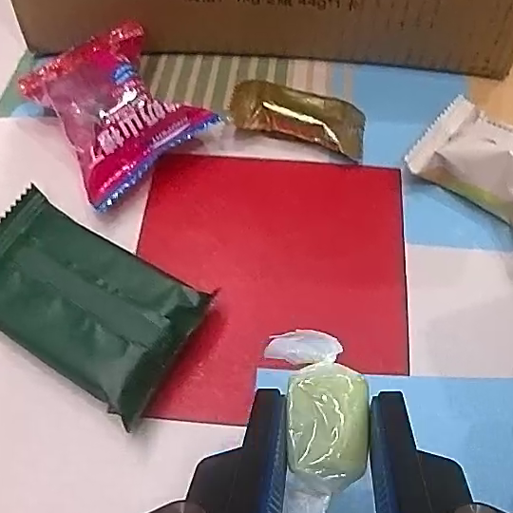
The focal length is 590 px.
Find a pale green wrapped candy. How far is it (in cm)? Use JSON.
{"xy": [324, 421], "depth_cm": 12.0}
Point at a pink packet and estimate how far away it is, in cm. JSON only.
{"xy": [115, 114], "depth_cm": 19.9}
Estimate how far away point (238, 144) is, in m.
0.232
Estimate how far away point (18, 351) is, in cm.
18.0
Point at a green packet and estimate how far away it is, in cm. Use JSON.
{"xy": [74, 302], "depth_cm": 18.1}
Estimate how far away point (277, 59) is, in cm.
25.9
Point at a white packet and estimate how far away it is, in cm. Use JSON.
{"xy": [491, 165], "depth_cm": 20.8}
